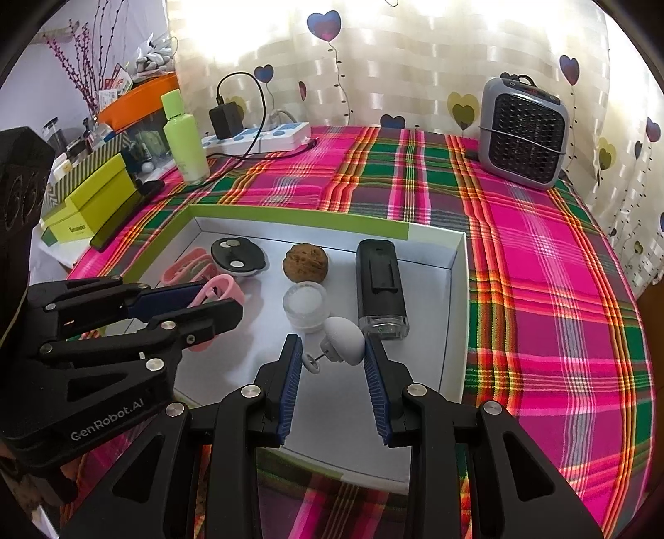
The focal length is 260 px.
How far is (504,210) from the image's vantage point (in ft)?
0.696

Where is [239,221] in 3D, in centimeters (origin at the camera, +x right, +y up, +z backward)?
(-7.8, 4.9, -20.7)

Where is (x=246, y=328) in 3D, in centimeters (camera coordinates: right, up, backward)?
(-5.5, -3.3, -16.0)

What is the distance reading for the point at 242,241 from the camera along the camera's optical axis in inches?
7.74

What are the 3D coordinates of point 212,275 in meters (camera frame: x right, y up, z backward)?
(-0.089, 0.002, -0.179)

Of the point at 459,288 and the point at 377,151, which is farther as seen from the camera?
the point at 377,151

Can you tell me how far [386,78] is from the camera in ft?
1.112

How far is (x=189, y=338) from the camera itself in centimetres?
10.3

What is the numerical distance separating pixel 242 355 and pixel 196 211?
0.150 m

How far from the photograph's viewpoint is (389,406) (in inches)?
2.81

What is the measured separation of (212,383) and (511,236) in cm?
26.2

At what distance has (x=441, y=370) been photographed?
12.6 cm

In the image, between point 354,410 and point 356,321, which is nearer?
point 354,410

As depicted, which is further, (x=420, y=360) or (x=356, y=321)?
(x=356, y=321)

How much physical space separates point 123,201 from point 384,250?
508mm

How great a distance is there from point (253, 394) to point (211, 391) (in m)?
0.079

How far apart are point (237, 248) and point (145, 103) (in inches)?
19.47

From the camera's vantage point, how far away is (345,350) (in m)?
0.108

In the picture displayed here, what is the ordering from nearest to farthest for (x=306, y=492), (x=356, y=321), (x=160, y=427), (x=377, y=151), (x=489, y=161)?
(x=160, y=427) → (x=306, y=492) → (x=356, y=321) → (x=489, y=161) → (x=377, y=151)

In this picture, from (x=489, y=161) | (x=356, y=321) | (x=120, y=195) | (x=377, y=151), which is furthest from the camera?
(x=120, y=195)

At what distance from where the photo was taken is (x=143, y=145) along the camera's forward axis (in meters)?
0.417

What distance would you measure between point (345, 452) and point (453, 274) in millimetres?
127

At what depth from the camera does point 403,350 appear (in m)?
0.138
